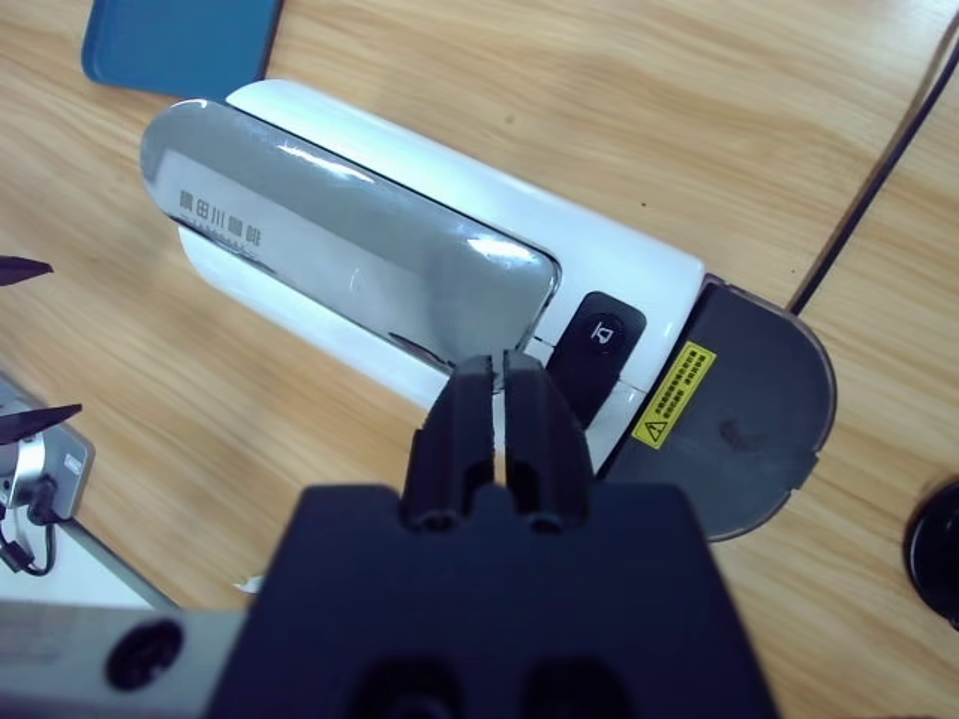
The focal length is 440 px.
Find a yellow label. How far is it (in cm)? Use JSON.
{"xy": [678, 388], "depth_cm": 18.2}
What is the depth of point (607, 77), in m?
0.338
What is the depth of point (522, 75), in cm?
35.2
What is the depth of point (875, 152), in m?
0.300
